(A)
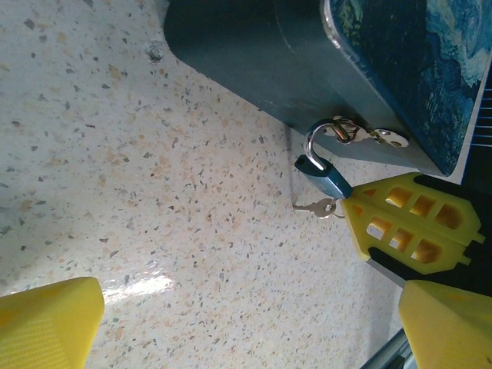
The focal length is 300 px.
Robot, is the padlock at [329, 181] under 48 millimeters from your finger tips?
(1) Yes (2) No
2

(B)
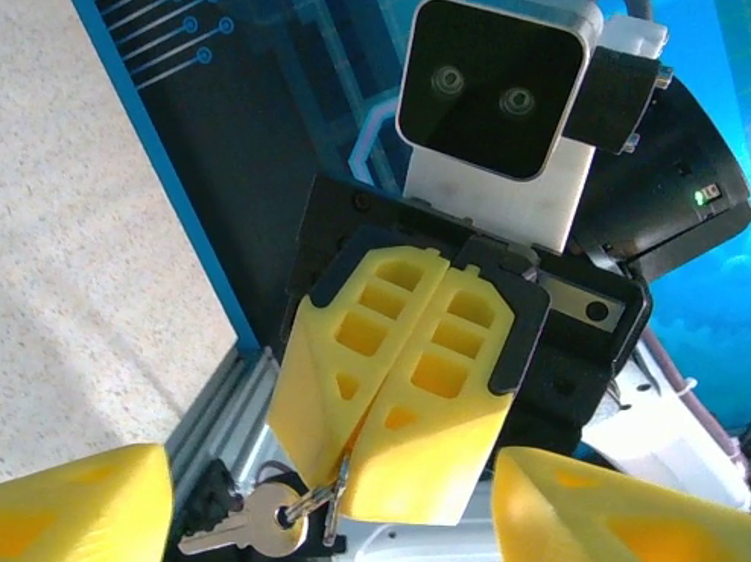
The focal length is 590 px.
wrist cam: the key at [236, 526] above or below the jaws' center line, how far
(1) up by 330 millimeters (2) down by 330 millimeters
2

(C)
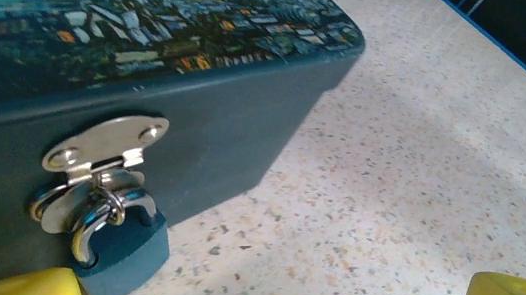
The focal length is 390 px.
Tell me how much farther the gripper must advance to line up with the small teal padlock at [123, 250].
6 millimeters.

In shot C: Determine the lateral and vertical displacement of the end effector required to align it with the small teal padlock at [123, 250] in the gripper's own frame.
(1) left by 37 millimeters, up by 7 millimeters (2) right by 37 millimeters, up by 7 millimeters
1

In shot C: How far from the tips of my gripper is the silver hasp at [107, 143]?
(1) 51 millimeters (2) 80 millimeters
1

